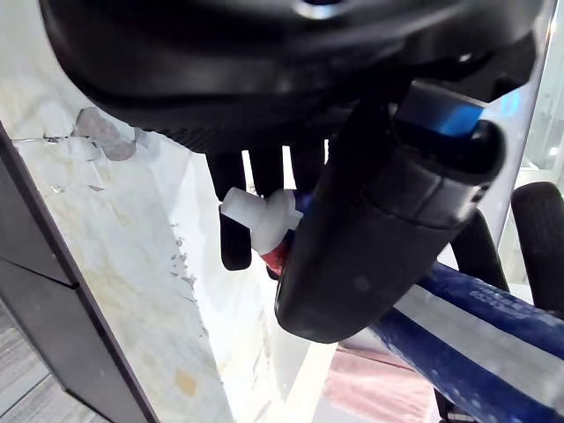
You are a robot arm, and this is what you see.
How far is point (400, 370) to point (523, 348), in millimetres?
Around 801 millimeters, point to point.
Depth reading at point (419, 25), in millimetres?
It's about 41 millimeters away.
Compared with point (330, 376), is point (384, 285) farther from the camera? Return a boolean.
False
